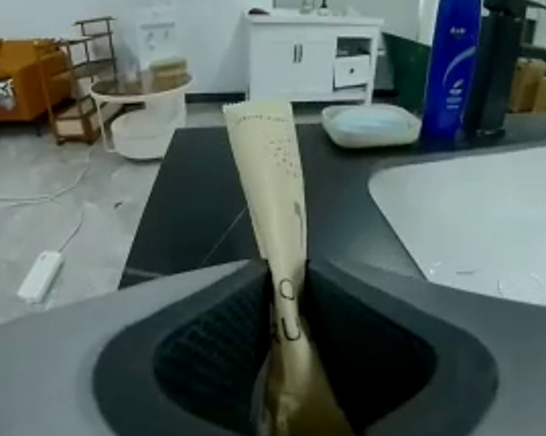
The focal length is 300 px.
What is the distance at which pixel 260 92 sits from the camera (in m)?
2.18

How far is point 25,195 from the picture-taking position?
1.50 m

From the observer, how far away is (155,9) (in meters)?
1.73

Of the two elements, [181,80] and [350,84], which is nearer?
[181,80]

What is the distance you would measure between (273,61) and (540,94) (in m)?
2.50

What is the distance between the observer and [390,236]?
24.2 cm

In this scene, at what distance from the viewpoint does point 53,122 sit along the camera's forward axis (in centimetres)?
184.4

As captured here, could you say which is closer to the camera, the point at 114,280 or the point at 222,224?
the point at 222,224

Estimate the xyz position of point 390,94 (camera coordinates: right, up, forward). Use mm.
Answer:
(1189, 1180, 2736)

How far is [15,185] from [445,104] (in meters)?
2.13

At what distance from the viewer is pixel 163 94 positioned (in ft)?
4.81

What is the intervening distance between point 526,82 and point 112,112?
376.2 cm

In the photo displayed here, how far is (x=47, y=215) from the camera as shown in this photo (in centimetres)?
140.3

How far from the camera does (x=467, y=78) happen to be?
1.023 feet

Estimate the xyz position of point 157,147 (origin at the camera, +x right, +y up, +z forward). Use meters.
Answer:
(-0.687, 0.390, 1.722)

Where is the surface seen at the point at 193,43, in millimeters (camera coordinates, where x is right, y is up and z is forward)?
(-714, 1461, 2292)

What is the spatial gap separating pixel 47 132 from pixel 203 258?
258.7 centimetres

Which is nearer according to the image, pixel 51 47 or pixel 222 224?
pixel 222 224

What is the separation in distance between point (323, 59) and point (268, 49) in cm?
44.3

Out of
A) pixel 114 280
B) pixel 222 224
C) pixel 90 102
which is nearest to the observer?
pixel 222 224

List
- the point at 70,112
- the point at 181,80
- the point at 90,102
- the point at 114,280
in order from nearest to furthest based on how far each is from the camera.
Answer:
the point at 114,280, the point at 181,80, the point at 70,112, the point at 90,102

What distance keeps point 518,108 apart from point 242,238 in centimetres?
333.6

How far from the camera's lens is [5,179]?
1589 mm
